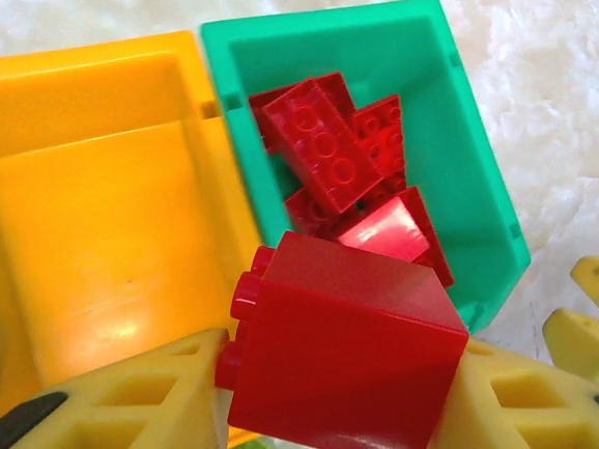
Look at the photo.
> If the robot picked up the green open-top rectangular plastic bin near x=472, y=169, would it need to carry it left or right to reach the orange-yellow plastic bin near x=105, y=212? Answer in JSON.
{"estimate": "left"}
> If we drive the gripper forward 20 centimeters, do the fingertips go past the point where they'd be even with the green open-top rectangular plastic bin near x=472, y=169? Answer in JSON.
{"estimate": true}
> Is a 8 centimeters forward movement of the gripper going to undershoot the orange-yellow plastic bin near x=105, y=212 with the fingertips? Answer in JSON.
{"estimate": true}
